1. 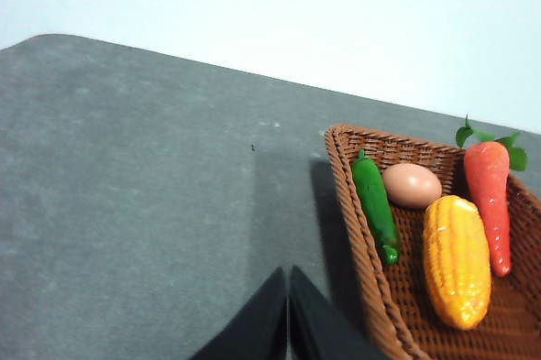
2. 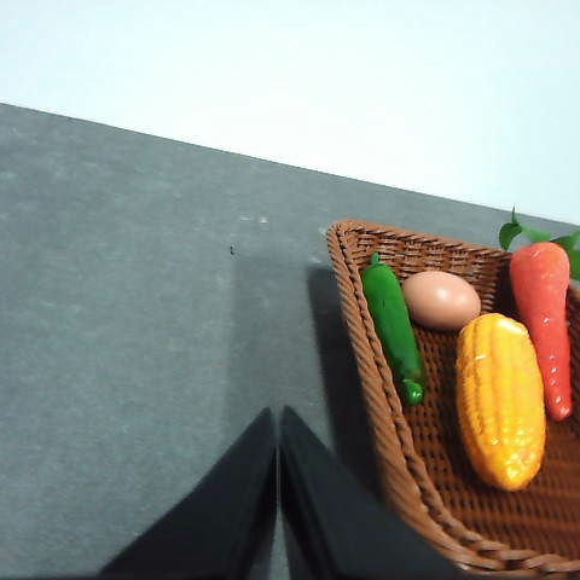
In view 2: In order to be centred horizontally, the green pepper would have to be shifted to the left.
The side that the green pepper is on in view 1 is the right.
